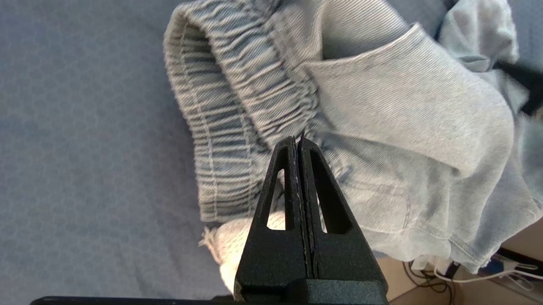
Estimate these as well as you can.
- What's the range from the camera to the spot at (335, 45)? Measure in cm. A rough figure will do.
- 16 centimetres
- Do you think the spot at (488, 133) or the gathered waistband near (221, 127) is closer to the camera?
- the gathered waistband near (221, 127)
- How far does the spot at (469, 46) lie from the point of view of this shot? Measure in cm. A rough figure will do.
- 29 centimetres
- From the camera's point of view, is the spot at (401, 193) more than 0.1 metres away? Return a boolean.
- true
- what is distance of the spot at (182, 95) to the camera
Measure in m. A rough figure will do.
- 0.17 metres
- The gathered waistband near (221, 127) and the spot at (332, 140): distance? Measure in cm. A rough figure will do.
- 8 centimetres
